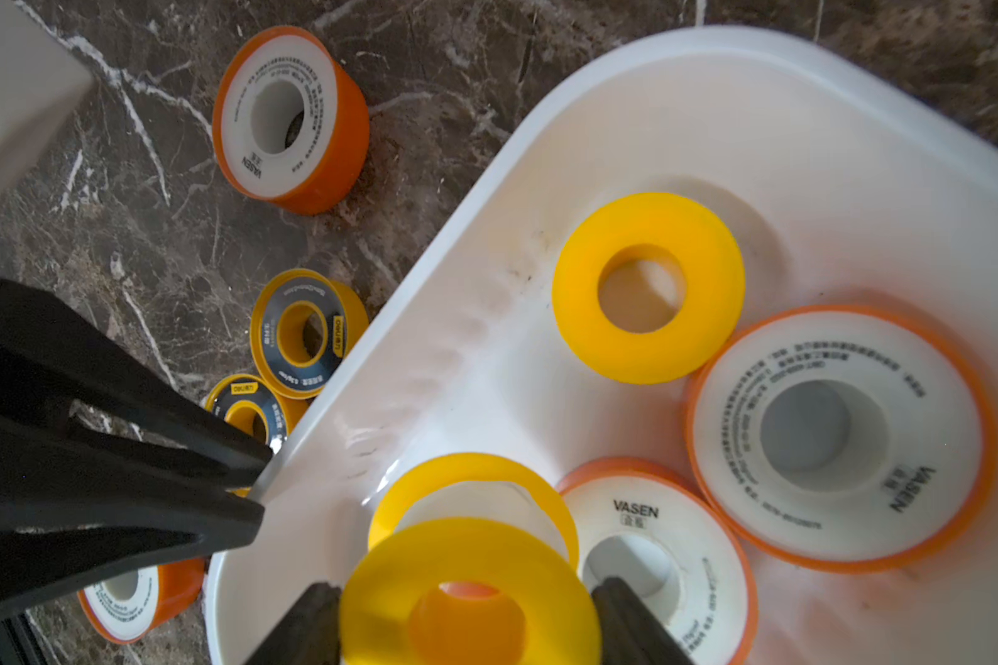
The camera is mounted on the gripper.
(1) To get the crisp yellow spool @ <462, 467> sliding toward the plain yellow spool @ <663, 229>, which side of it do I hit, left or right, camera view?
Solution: left
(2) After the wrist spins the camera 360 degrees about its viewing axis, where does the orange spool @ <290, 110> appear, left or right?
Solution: left
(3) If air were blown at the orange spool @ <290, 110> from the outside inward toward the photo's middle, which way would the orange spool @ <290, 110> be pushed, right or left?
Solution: right
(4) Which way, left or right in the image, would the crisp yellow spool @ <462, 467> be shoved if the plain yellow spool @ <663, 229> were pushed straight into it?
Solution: left
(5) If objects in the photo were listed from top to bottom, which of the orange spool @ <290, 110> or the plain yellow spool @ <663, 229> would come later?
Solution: the plain yellow spool
